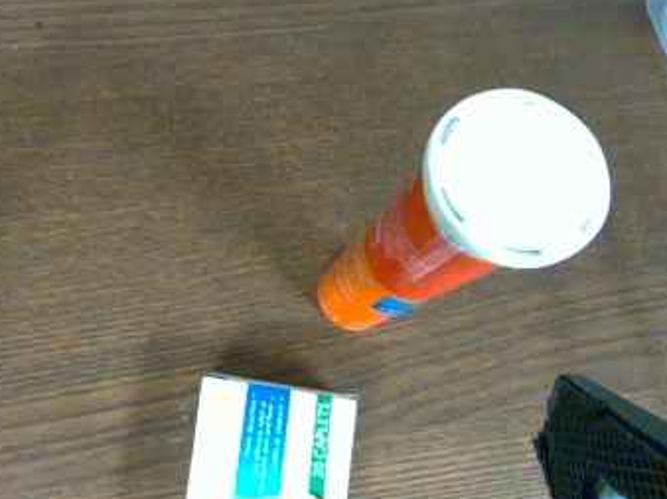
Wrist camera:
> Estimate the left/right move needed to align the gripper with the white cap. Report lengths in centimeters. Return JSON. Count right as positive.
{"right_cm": 5.1}
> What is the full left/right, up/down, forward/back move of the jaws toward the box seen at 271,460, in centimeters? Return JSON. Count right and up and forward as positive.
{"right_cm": 1.0, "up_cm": -9.1, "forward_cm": 7.0}
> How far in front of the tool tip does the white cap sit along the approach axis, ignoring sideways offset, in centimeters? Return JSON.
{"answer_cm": 3.5}
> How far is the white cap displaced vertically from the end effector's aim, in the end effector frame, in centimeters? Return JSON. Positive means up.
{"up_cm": 2.2}
